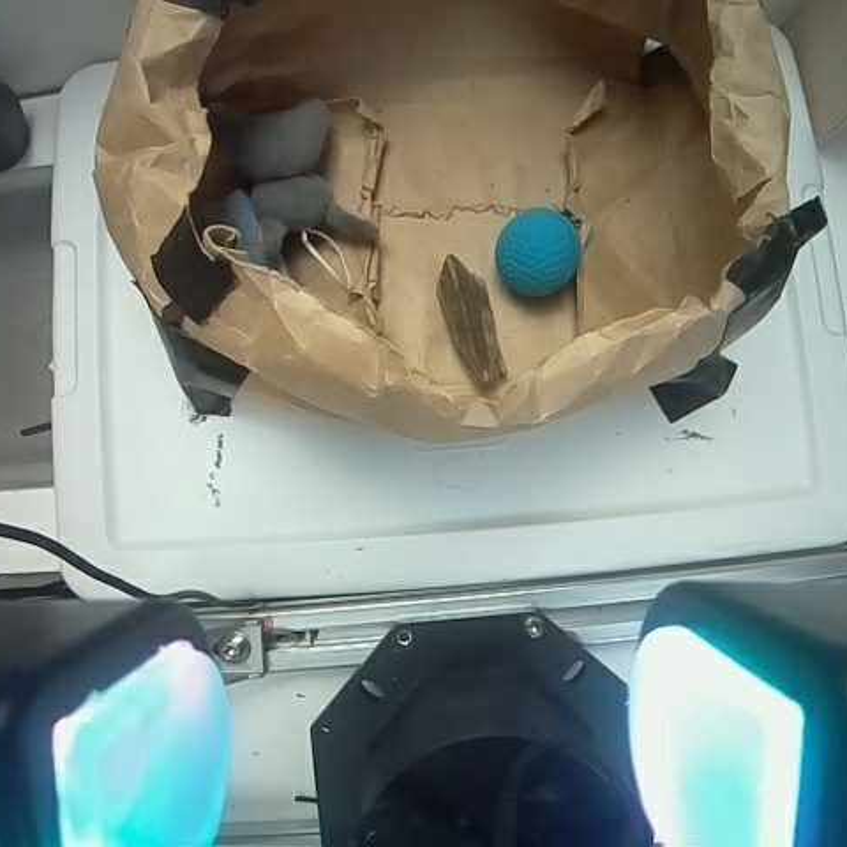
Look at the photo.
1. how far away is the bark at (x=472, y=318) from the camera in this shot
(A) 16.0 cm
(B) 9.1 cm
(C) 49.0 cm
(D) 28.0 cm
(D)
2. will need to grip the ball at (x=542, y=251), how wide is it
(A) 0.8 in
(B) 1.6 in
(B)
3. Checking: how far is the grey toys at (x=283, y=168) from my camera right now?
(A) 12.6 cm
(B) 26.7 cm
(B)
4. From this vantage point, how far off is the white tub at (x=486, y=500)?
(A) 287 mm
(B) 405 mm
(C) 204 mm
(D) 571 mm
(A)
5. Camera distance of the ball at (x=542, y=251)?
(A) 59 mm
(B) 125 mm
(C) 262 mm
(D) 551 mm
(C)
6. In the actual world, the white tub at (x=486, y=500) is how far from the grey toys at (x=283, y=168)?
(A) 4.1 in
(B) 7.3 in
(B)
